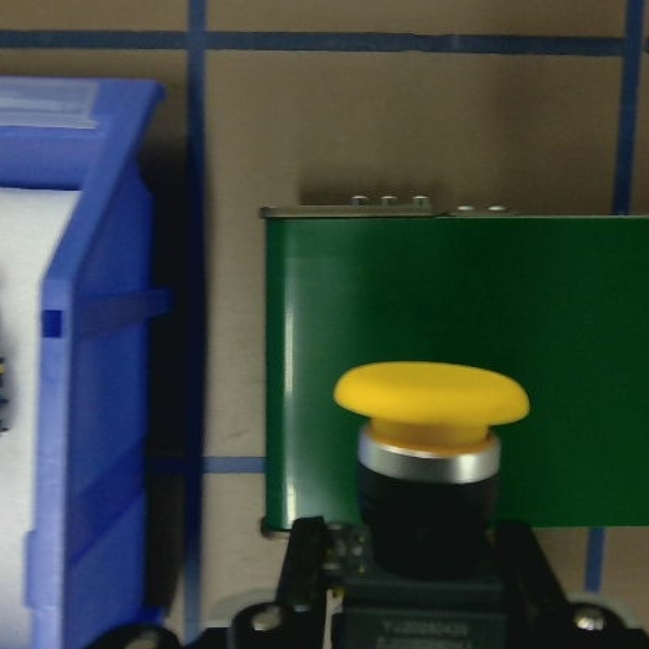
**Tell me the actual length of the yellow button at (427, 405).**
It measures roughly 4.2 centimetres.

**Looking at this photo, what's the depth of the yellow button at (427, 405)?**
Somewhere near 14.2 centimetres.

